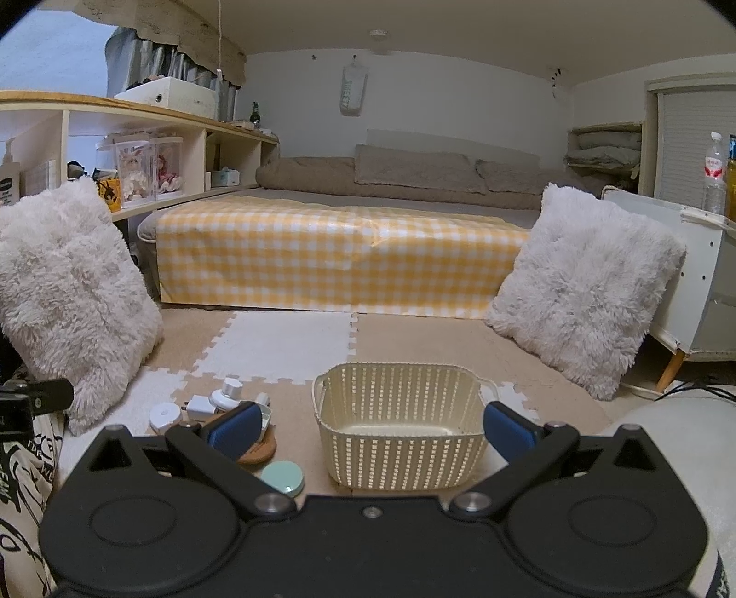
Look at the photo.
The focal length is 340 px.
Query: Is the basket seen at (400, 465) nearer to the point the photo was taken from than the surface at (648, 166)?
Result: yes
Query: Work out how far the green lid seen at (282, 477) is from the camera's viewpoint.
Result: ~345 millimetres
Query: Assess if the surface at (296, 241) is at a larger distance from the camera than the surface at (241, 364).
Result: yes
Query: how far between the surface at (519, 425) and the basket seen at (400, 465)
Result: ~247 millimetres
